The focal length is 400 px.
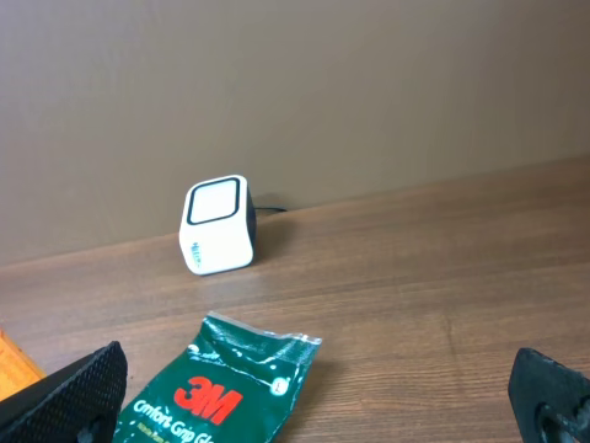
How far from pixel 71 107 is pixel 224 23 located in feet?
0.861

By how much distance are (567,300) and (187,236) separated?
0.413m

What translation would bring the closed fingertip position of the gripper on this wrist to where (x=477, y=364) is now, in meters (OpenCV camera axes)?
(0.134, 0.075, 0.201)

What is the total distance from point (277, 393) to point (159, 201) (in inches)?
17.44

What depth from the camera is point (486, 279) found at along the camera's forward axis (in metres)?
0.377

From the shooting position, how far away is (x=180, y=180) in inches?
25.22

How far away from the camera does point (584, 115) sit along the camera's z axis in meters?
0.532

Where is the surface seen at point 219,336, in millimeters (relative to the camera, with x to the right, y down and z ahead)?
(-69, 106, 374)

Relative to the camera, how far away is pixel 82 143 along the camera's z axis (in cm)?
62.6

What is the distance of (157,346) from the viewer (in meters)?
0.420

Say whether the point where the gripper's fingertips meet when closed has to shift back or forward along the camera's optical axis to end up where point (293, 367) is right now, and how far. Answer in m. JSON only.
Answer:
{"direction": "forward", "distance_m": 0.222}

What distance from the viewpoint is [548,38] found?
49.3 cm

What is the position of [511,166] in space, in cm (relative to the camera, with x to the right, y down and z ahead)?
(32.5, -8.2, 57.6)

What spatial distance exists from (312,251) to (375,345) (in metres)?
0.187

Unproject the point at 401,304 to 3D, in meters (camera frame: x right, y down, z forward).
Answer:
(0.102, 0.080, 0.378)

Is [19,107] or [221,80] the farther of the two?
[19,107]

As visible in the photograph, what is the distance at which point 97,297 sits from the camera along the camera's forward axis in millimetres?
547

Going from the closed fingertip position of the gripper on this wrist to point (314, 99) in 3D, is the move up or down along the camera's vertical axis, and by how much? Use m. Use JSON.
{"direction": "up", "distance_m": 0.207}

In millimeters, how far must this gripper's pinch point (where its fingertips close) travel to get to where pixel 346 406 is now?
227

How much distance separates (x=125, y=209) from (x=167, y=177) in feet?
0.325

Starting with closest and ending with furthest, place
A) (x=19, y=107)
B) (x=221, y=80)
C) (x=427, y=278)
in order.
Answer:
(x=427, y=278)
(x=221, y=80)
(x=19, y=107)

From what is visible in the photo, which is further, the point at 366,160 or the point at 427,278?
the point at 366,160

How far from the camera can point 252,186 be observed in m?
0.633

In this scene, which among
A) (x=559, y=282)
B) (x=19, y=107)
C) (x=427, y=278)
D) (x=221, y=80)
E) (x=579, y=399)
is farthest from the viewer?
(x=19, y=107)

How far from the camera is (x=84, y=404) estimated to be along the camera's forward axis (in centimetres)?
8.1

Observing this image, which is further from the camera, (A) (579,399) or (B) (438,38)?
(B) (438,38)

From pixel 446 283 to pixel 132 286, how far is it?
1.330ft
